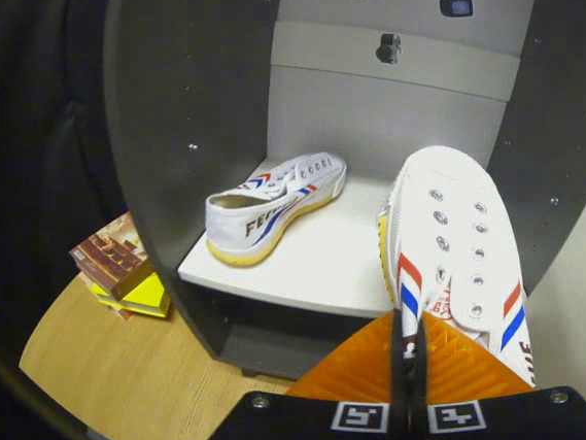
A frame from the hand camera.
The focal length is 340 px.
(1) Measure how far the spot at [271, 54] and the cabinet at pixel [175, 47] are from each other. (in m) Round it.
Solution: 0.24 m.
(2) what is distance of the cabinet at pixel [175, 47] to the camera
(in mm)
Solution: 232 mm.
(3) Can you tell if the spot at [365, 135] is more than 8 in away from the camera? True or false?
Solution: True.
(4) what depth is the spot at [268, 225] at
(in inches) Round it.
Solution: 13 in.
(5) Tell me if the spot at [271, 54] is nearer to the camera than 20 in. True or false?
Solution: True.
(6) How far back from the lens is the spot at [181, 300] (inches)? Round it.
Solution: 13 in.
